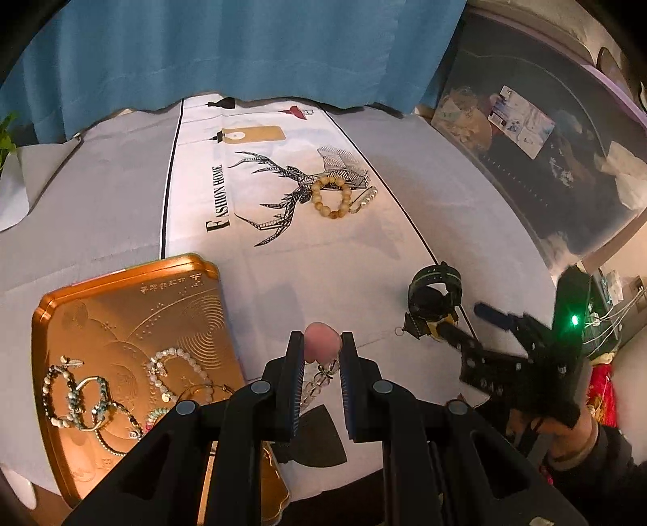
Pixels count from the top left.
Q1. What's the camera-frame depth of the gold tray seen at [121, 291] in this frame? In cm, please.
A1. Its depth is about 19.4cm.

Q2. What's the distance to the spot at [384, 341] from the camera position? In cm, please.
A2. Maybe 23.2cm.

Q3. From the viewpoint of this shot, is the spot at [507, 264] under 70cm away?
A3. Yes.

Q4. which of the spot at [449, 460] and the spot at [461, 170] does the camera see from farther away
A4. That's the spot at [461, 170].

